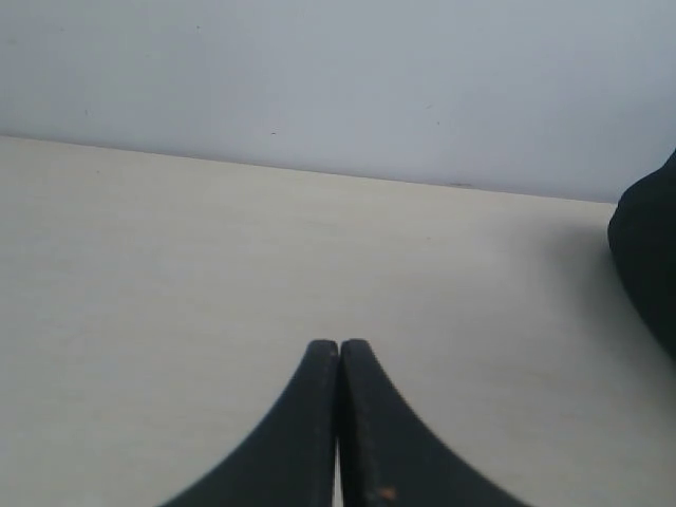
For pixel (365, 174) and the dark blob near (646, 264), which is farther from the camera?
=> Pixel (365, 174) is further.
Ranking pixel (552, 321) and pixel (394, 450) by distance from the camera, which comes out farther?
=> Farther: pixel (552, 321)
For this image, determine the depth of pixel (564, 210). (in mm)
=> 624 mm from the camera.
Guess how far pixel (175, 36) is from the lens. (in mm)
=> Its depth is about 585 mm.
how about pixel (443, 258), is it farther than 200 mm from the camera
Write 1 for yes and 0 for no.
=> 1
